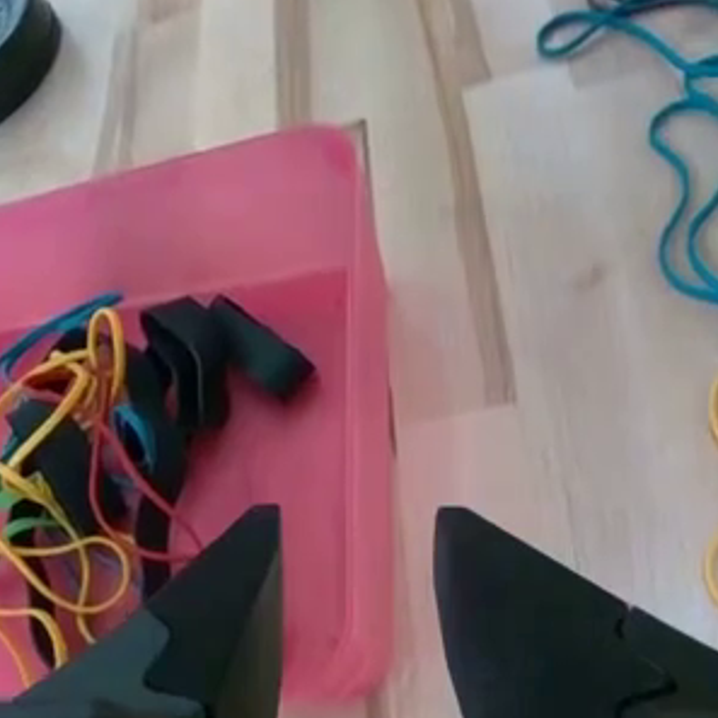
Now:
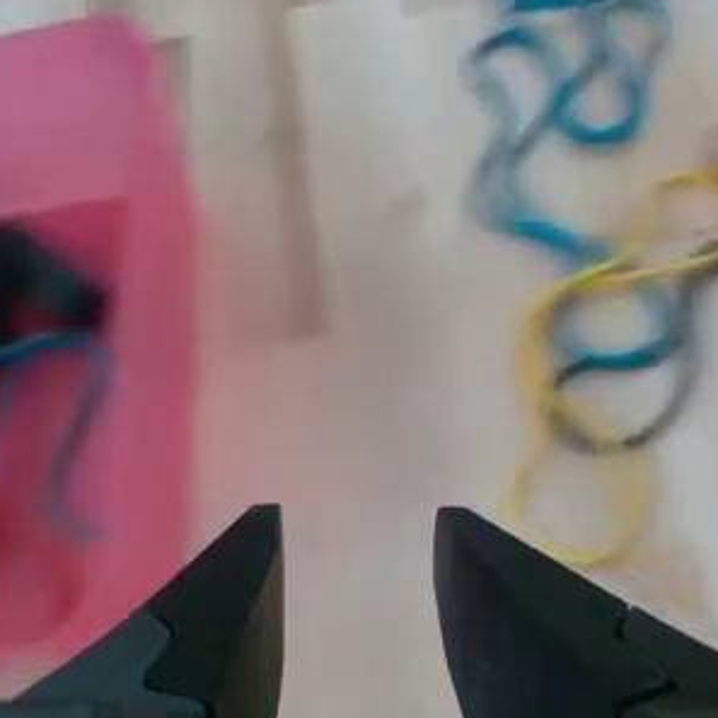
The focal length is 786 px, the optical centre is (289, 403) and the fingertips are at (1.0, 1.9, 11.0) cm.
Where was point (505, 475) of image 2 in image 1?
[704, 537]
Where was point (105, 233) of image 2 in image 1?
[308, 305]
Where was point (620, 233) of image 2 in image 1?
out of view
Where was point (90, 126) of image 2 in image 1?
[292, 213]
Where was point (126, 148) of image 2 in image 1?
[327, 233]
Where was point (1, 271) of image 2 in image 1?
[218, 346]
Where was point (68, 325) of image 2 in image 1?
[277, 393]
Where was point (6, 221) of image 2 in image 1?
[220, 295]
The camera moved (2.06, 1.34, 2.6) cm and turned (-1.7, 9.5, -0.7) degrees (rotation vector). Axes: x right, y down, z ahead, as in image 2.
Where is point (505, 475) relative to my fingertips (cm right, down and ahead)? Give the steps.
Same point in image 1: (704, 537)
Lens distortion: small
Corrected for the turn = (704, 537) rotated by (1.7, -9.5, 0.7) degrees = (547, 509)
Shift in x = 547 − 505 = 42 px
Pixels from centre = 547 − 289 = 258 px
Depth = (focal length × move right − pixels from centre × move ahead) / shift = (786 × 2.06 − 258 × 2.6) / 42 = (1619.16 − 670.8) / 42 = 948.36 / 42 = 22.6 cm
Right of the camera = (x − centre x) × depth / focal length = (505 − 289) × 22.6 / 786 = 6.2 cm
Down from the camera = (y − centre y) × depth / focal length = (475 − 403) × 22.6 / 786 = 2.1 cm
Offset = (right, down, depth) − fingertips = (6.2, 2.1, 22.6) − (1.0, 1.9, 11.0) = (5.2, 0.2, 11.6) cm
If I closed now, would that point be between the fingertips? no
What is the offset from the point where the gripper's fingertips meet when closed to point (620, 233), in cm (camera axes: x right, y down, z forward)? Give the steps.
Same point in image 1: out of view, so can't triangulate
Depth by eye ≈ 24.2 cm
Right of the camera = (x − centre x) × depth / focal length = (620 − 289) × 24.2 / 786 = 10.2 cm
Down from the camera = (y − centre y) × depth / focal length = (233 − 403) × 24.2 / 786 = -5.2 cm
Offset = (right, down, depth) − fingertips = (10.2, -5.2, 24.2) − (1.0, 1.9, 11.0) = (9.2, -7.1, 13.2) cm
If I closed now, would that point be between the fingertips? no
